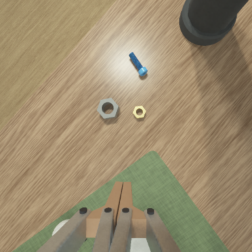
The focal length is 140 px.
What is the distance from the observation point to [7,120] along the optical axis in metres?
0.984

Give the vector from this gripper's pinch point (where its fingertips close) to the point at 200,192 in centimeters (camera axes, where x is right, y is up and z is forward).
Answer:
(13.0, -5.3, 9.6)

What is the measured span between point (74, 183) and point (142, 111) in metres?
0.176

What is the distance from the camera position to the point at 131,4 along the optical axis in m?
0.257

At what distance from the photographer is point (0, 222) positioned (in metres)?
0.263

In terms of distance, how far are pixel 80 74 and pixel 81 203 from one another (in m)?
0.229

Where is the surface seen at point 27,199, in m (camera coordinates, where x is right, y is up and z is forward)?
(-0.176, -0.133, 0.261)

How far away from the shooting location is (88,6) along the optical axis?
37.98 inches

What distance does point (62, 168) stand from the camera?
25.7 cm

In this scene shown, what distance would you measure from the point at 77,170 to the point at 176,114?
20.1cm

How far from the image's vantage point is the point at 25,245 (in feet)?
0.844

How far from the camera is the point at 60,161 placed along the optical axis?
0.258 meters

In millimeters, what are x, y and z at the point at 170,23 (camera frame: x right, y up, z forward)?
(81, 184, 249)

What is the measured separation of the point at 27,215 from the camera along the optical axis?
0.851ft

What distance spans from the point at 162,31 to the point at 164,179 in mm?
262

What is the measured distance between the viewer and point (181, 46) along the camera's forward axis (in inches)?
9.68

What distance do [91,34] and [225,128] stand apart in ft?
0.962

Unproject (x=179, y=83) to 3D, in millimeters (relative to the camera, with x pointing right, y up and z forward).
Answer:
(95, 75, 244)

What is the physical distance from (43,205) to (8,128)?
153 mm
